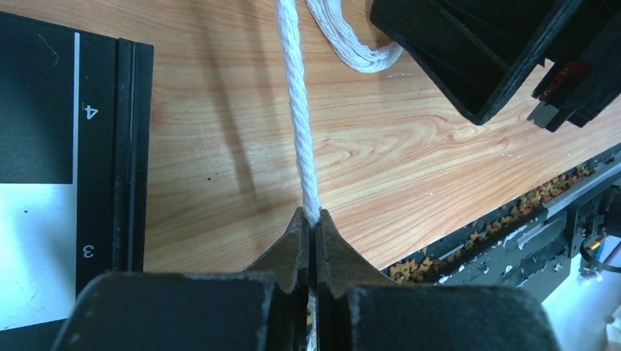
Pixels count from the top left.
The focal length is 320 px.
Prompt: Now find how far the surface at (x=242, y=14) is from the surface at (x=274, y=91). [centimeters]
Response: The distance is about 3.2 cm.

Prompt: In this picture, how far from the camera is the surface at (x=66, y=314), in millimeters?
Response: It's 80 mm away.

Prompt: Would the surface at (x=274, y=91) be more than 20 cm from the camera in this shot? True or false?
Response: false

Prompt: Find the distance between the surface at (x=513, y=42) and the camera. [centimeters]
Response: It's 11.1 cm away.

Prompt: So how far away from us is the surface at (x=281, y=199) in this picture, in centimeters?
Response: 15.2 cm or so.

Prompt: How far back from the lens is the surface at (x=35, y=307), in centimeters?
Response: It's roughly 7.6 cm from the lens.

